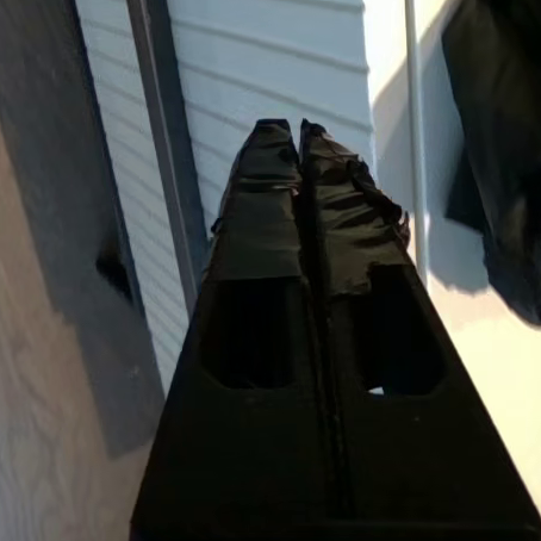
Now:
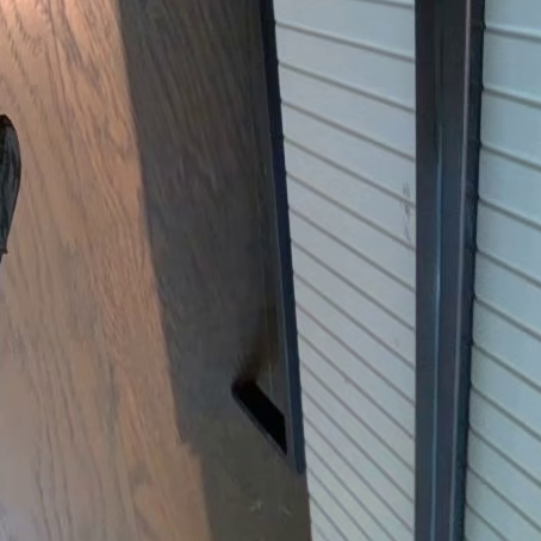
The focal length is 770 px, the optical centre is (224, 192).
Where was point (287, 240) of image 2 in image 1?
[99, 107]
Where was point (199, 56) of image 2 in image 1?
out of view
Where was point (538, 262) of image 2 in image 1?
[201, 52]
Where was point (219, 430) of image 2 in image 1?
[89, 302]
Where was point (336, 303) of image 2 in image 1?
[128, 145]
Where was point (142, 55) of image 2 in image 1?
out of view
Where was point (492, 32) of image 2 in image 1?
out of view
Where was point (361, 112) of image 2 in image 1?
out of view
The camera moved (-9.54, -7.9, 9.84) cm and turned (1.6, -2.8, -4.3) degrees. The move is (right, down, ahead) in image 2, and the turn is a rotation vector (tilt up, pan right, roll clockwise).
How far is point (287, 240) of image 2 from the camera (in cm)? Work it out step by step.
In image 1: (99, 107)
Lens distortion: small
Without the rotation = (99, 107) rotated by (-1.6, 2.8, 4.3) degrees = (143, 122)
Shift in x = 143 - 287 = -144 px
Pixels from centre = 143 - 224 = -81 px
Depth = (focal length · move right - pixels from centre · move ahead) / shift = (770 · (-9.54) - (-81) · 9.84) / (-144) = (-7345.8 - (-797.04)) / (-144) = -6548.76 / (-144) = 45.5 cm
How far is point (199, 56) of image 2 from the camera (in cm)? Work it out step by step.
In image 1: out of view, so can't triangulate
Depth by eye ≈ 51.2 cm
